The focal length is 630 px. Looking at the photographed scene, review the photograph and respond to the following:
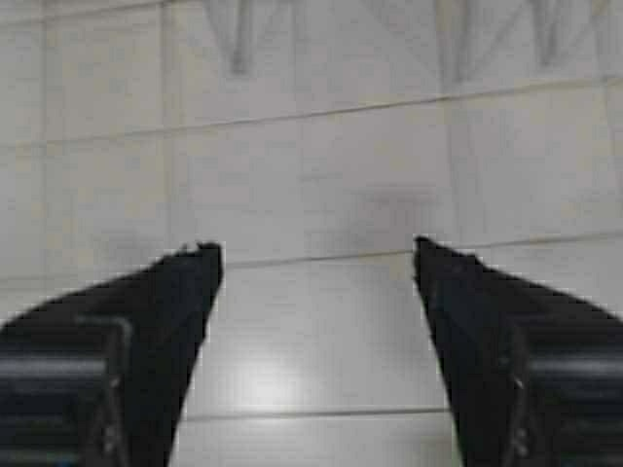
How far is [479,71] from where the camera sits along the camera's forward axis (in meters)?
1.151

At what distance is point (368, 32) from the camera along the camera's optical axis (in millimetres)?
1195

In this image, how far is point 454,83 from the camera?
3.792ft

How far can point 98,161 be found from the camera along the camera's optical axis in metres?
1.250

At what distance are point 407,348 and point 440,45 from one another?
56.2 centimetres

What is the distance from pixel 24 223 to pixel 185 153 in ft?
1.192

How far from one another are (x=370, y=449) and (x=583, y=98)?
729 millimetres

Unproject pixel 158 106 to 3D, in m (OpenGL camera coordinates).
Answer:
(-0.357, 0.226, -1.245)

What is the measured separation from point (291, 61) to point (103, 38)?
0.402 metres

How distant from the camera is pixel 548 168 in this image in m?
1.107

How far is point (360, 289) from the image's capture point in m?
1.134

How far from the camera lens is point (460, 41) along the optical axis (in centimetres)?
116.2

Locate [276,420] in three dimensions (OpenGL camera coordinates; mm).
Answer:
(-110, -363, -1131)

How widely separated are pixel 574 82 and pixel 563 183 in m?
0.188

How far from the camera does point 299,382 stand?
1.132 m

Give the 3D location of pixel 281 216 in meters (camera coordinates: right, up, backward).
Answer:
(-0.106, 0.007, -1.177)

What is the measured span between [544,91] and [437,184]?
255mm

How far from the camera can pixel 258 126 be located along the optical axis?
3.959 ft
